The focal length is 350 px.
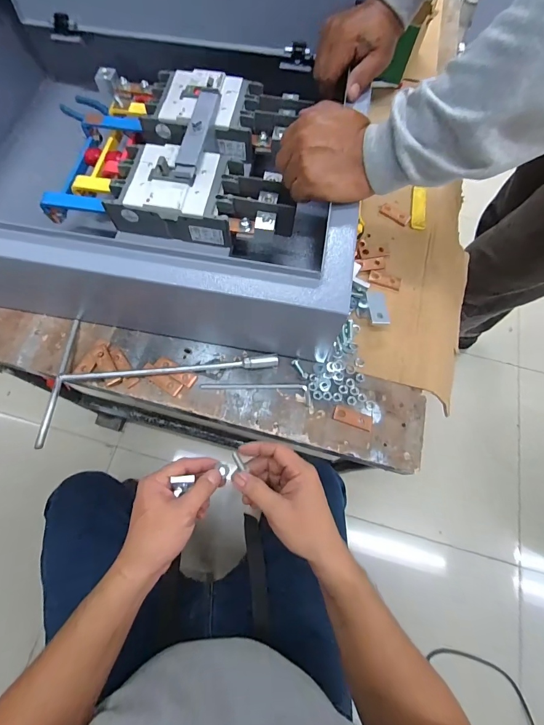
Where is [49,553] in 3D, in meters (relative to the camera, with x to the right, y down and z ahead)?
(-0.350, 0.297, 0.557)

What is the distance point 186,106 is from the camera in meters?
0.463

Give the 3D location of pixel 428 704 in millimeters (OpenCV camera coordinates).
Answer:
(147, 321, 355)

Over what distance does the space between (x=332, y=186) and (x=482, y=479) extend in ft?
3.418

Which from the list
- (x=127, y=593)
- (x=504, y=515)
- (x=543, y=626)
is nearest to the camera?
(x=127, y=593)

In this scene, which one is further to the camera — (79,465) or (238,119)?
(79,465)

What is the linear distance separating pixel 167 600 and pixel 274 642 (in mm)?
154

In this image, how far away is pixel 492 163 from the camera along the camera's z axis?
0.286 meters

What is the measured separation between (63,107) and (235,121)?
379 millimetres

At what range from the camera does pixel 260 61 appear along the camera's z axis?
0.611 m

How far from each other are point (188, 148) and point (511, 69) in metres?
0.345

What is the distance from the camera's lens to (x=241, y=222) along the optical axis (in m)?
0.435

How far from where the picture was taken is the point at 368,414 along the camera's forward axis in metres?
0.457

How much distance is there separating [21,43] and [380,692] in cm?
102.4

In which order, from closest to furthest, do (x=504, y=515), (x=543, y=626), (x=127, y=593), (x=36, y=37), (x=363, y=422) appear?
(x=127, y=593) < (x=363, y=422) < (x=36, y=37) < (x=504, y=515) < (x=543, y=626)

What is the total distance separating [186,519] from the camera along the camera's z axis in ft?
1.198

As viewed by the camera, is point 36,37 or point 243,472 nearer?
point 243,472

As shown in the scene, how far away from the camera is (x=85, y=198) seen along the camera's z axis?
47.9cm

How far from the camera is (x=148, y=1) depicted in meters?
0.548

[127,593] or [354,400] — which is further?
[354,400]

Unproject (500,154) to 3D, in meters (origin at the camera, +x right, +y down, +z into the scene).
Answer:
(0.187, -0.172, 0.281)

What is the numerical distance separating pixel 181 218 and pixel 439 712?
1.923 feet

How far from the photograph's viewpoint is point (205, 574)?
0.960 metres
